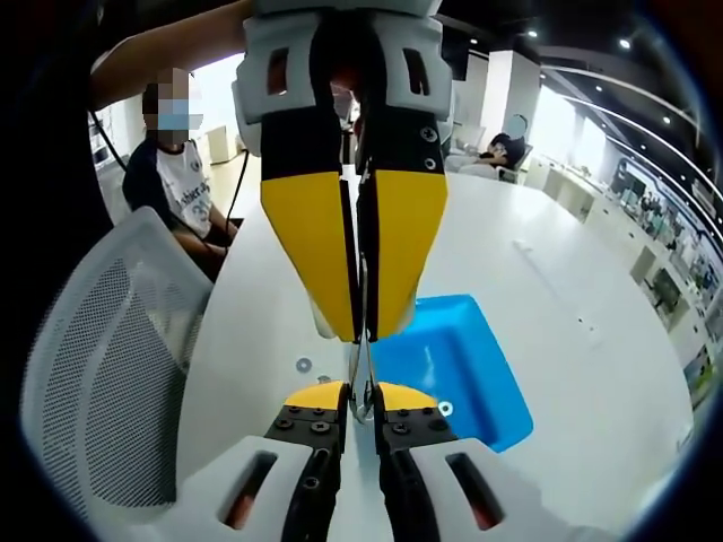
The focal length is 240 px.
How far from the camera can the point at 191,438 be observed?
0.14 m

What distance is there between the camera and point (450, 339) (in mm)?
261

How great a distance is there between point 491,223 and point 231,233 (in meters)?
0.86

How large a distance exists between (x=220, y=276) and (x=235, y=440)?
0.790 ft

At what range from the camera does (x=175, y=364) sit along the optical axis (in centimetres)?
20.8

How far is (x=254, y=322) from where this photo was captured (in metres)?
0.26

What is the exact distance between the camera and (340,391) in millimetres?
95

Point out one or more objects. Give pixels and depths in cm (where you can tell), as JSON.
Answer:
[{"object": "tweezers", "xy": [362, 361]}, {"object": "blue container", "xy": [463, 361], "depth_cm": 23.7}]

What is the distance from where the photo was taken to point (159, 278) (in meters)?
0.22

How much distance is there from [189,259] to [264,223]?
18.9 cm

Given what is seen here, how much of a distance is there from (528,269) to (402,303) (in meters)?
0.44

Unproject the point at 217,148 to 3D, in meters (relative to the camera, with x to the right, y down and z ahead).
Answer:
(-2.441, -2.110, 2.999)

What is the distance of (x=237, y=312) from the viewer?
0.27 meters

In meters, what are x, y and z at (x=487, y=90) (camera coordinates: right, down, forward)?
(2.090, -3.141, 2.736)

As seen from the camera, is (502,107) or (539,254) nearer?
(539,254)

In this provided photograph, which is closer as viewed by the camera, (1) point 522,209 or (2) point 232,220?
(1) point 522,209

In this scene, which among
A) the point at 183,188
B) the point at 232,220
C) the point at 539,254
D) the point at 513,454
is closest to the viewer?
the point at 513,454

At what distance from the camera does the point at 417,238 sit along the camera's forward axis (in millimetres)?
61
